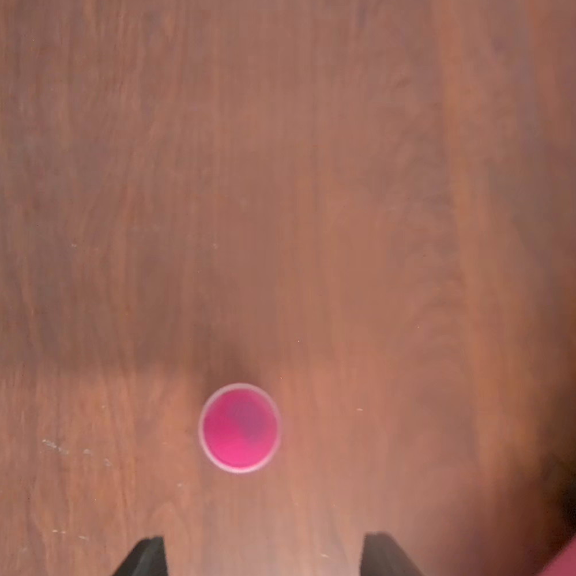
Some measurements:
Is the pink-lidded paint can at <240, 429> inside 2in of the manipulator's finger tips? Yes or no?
no
